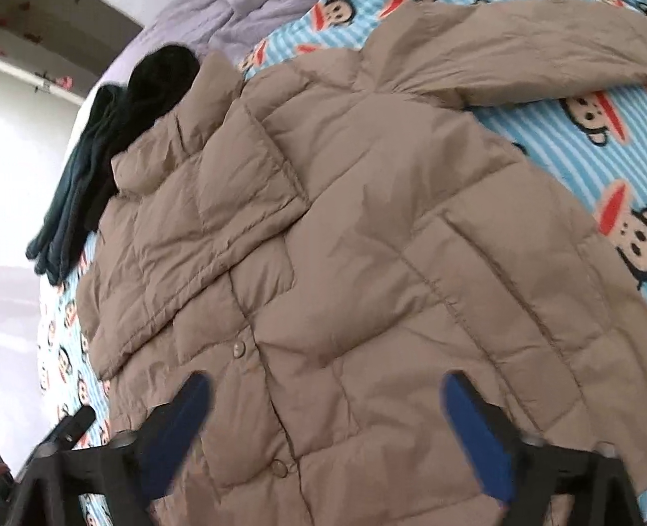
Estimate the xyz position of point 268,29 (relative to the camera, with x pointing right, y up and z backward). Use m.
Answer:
(-0.092, 0.398, -0.404)

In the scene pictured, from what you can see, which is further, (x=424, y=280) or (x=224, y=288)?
(x=224, y=288)

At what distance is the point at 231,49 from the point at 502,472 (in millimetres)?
645

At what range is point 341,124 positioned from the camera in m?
0.238

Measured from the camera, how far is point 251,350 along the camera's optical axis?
0.237 meters

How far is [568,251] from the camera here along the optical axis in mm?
142

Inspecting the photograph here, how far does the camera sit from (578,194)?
173mm

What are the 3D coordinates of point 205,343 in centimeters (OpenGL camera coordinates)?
(-10.5, -7.0, -25.2)

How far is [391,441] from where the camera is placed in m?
0.164

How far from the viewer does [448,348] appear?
0.164m

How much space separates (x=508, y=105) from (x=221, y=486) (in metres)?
0.418

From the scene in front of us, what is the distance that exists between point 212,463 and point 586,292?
30.5cm

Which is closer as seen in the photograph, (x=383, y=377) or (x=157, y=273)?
(x=383, y=377)

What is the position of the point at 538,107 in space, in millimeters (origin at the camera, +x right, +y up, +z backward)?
(190, 146, -200)

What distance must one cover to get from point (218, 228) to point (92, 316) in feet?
0.831

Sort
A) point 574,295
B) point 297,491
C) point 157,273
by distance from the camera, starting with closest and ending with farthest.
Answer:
point 574,295, point 297,491, point 157,273

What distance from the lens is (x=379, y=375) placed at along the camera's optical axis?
7.20 inches

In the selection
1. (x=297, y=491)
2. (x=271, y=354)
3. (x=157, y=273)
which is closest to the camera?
(x=297, y=491)

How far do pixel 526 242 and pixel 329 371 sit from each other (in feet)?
0.508

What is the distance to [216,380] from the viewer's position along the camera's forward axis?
232 millimetres

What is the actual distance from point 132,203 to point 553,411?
48.2cm

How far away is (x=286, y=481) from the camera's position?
183mm

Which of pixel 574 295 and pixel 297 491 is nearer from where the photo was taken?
pixel 574 295
